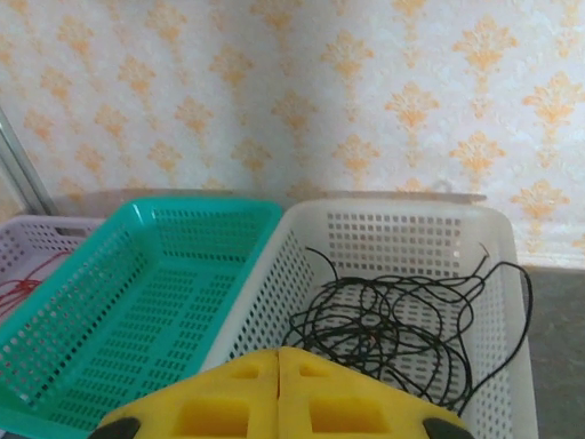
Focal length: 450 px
### From where this photo was taken, how far away is the spot at [211, 329]? Report lengths in cm.
44.0 cm

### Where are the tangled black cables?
The tangled black cables are in the white basket on the right.

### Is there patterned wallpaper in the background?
Yes, there is.

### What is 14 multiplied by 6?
14 multiplied by 6 is 84.

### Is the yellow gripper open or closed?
It looks closed.

### Tell me the distance from the viewpoint to the spot at [90, 72]. Report lengths in cm.
60.4 cm

